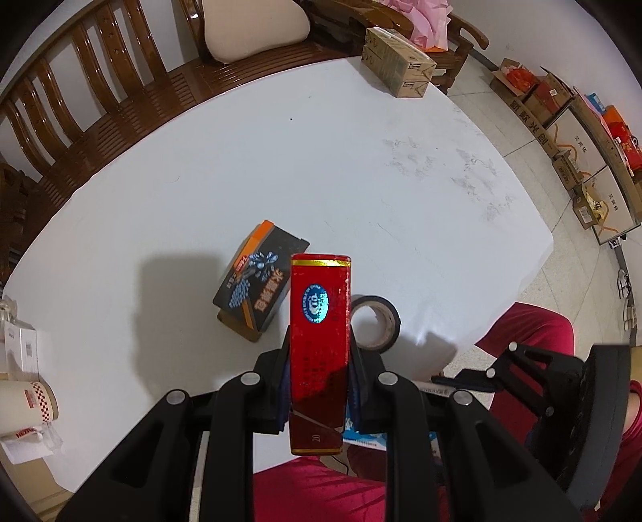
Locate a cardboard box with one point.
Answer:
(397, 60)

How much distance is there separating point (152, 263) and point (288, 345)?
0.22 meters

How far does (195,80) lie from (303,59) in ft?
1.31

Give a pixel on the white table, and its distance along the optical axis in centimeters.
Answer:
[361, 180], 25.8 centimeters

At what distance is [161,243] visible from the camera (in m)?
0.23

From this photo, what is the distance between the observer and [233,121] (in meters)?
0.28

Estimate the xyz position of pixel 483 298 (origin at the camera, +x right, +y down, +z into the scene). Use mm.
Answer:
(186, 33, 233)

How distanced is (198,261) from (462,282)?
280 millimetres

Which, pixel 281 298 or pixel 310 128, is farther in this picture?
pixel 310 128

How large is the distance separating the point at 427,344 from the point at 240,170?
0.899ft

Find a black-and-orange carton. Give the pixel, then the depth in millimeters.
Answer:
(257, 285), 201 millimeters

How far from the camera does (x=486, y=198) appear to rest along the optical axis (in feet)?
0.86

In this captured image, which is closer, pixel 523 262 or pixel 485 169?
pixel 523 262

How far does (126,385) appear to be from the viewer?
193mm

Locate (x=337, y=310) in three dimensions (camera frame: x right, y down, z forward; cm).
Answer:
(0.7, 1.5, 9.0)

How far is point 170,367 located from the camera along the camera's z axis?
0.20 meters

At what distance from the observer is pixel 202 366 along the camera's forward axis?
207mm

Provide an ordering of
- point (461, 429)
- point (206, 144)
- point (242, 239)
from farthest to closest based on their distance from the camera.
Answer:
point (206, 144)
point (242, 239)
point (461, 429)

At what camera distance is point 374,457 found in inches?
20.36

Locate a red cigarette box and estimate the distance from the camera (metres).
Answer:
(319, 341), 0.089 metres

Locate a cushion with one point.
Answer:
(252,28)

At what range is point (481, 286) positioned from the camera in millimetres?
236
